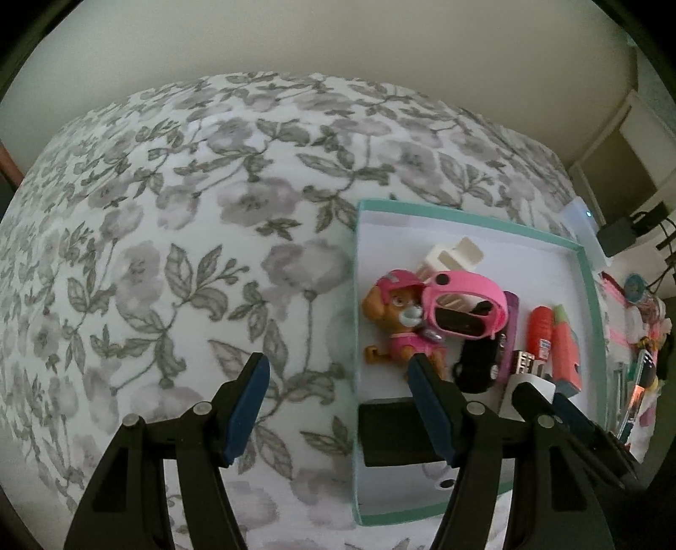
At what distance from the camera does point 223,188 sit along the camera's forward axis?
0.217 meters

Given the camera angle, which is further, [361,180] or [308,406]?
[361,180]

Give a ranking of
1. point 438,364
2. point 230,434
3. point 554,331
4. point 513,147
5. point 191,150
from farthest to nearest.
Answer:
point 513,147
point 191,150
point 554,331
point 438,364
point 230,434

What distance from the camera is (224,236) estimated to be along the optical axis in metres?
0.201

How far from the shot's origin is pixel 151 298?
178 millimetres

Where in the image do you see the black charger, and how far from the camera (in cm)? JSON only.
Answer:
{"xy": [391, 427], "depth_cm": 13.0}

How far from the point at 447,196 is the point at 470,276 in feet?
0.463

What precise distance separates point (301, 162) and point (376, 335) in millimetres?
179

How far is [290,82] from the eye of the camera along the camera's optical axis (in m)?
0.295

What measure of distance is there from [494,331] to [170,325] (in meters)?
0.239

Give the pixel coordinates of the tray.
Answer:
(486, 247)

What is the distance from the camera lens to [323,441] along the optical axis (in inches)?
6.20

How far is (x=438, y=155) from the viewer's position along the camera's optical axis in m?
0.248

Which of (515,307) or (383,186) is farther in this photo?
(383,186)

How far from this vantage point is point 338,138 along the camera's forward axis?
24.6 cm

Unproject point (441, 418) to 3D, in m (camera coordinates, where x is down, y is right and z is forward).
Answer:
(0.042, 0.035, 0.074)

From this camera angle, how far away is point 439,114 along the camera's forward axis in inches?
11.60

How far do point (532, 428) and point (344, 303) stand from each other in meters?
0.149

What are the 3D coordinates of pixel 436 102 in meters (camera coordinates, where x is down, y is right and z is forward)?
(-0.299, 0.157, 0.310)
